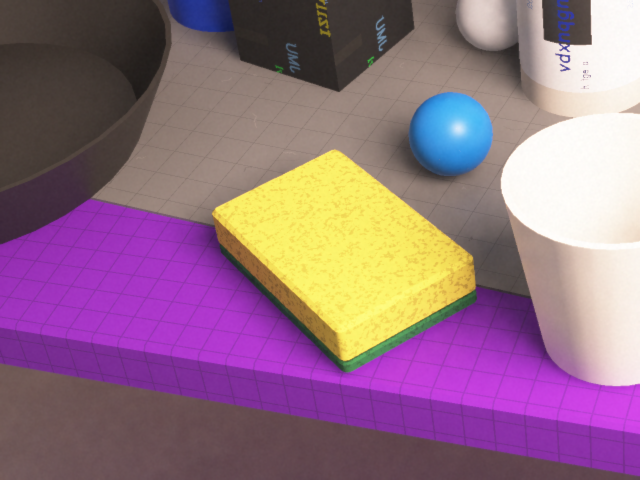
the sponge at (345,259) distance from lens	0.639 m
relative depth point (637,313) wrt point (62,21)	-0.290 m
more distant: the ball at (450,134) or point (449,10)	point (449,10)
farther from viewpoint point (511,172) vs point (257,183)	point (257,183)
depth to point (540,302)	0.585 m
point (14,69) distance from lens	0.841 m
